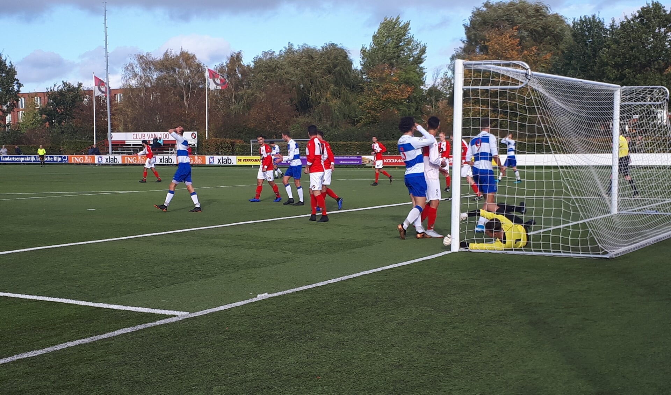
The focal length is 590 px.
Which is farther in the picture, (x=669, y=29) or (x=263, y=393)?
(x=669, y=29)

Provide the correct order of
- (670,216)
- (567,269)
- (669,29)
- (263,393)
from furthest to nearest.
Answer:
(669,29)
(670,216)
(567,269)
(263,393)

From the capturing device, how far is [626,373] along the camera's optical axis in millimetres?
4004

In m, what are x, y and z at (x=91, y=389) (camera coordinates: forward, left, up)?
(3.89, 1.61, -1.27)

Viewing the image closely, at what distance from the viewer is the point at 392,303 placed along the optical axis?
5.93 metres

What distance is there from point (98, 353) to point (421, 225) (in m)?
6.41

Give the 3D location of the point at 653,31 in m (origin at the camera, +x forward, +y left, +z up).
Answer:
(45.56, -24.63, 12.81)

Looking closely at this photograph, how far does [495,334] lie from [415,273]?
241 cm

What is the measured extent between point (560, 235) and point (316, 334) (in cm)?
568

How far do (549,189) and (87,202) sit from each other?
41.0 feet

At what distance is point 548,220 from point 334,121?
44825mm

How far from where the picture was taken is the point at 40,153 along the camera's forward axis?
150ft

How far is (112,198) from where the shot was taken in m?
18.5

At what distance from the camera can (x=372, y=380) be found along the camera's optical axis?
3.98 meters

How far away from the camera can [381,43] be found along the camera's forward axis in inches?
2516

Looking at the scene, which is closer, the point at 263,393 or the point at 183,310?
the point at 263,393

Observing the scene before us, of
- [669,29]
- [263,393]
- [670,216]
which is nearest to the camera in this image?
[263,393]

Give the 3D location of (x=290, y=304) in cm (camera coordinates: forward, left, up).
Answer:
(592, 45, -108)

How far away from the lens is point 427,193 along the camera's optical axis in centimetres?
1045

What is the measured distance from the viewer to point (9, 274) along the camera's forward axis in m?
7.55

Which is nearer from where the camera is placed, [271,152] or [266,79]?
[271,152]

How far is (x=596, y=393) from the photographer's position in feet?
12.2

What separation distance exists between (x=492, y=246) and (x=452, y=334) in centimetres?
397
